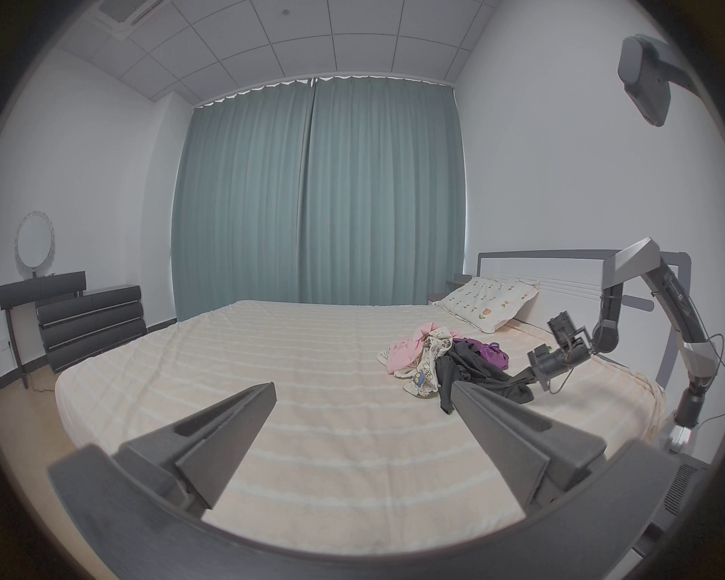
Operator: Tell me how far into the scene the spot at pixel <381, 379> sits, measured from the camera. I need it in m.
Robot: approximately 0.54 metres
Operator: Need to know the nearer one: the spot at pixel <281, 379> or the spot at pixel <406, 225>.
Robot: the spot at pixel <281, 379>
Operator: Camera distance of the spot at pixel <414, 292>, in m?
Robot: approximately 1.89 metres
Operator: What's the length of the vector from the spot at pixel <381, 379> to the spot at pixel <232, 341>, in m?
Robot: approximately 0.64 metres
